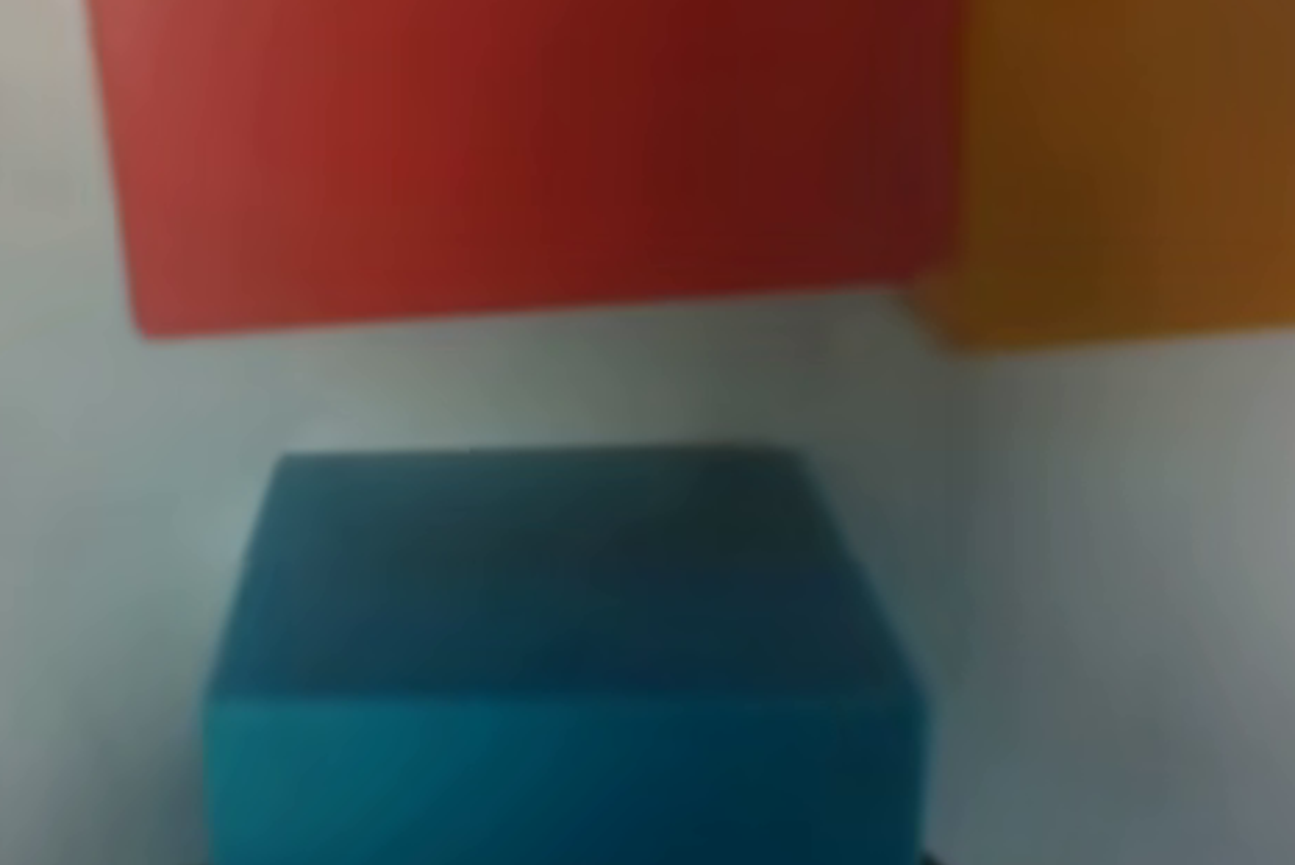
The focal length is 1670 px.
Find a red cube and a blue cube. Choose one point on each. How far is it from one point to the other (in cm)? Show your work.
Red cube: pixel (509, 84), depth ≈ 8.7 cm
Blue cube: pixel (562, 799), depth ≈ 9.2 cm
Offset in the image plane ≈ 3.8 cm
Depth offset = 9.2 − 8.7 = 0.5 cm
Straight-line distance = √(offset in the image plane² + depth offset²) = √(3.8² + 0.5²) = 3.8 cm
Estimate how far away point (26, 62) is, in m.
0.110
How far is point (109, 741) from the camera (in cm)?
12.9
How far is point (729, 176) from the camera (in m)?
0.090
